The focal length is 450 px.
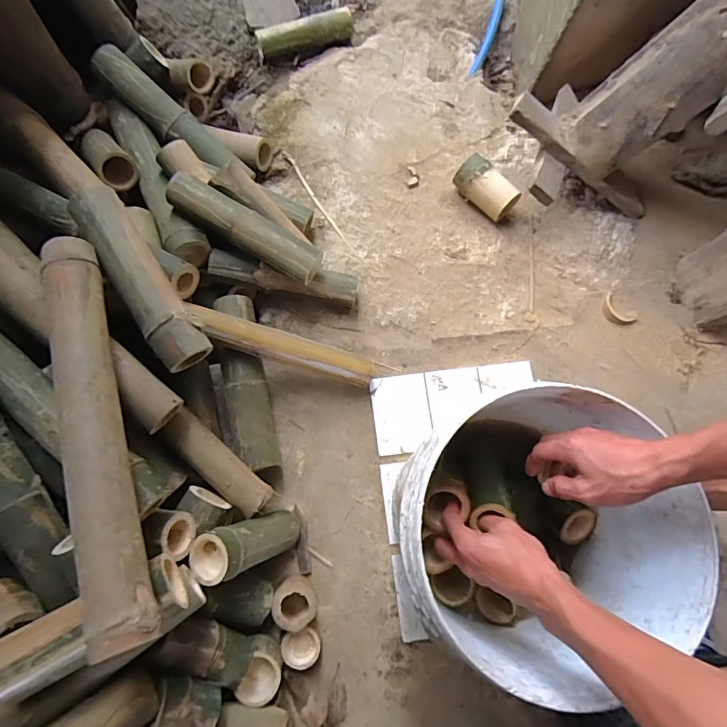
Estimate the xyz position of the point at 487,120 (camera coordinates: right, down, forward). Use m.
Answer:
(0.280, -0.547, 1.015)

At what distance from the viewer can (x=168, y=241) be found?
77.0 centimetres

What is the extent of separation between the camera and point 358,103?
104.0 centimetres

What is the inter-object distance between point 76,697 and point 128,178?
791mm

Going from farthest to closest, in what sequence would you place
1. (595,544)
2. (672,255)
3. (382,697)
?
(672,255)
(382,697)
(595,544)

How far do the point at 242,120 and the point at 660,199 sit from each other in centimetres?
91.0

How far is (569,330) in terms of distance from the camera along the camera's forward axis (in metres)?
0.855

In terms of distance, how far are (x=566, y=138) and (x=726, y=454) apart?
70.2 centimetres

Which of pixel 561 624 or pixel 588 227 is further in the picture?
pixel 588 227

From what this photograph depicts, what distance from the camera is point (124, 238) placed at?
2.003 ft

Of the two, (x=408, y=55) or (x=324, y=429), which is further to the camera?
(x=408, y=55)

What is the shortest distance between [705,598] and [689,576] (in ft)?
0.086

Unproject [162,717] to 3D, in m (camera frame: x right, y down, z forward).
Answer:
(-0.225, 0.397, 0.505)

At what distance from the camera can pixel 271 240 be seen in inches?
29.67

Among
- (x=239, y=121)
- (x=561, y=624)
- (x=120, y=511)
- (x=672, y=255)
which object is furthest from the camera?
(x=239, y=121)

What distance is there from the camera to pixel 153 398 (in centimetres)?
59.8

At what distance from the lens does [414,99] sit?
3.395 ft

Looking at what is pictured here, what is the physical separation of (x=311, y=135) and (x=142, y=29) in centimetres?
47.9

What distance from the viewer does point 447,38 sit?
1091 mm

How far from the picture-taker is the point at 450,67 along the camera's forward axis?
1.066m

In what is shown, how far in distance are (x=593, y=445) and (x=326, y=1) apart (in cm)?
129.7

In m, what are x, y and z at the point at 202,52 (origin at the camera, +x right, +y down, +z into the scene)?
(-0.373, -0.720, 1.043)
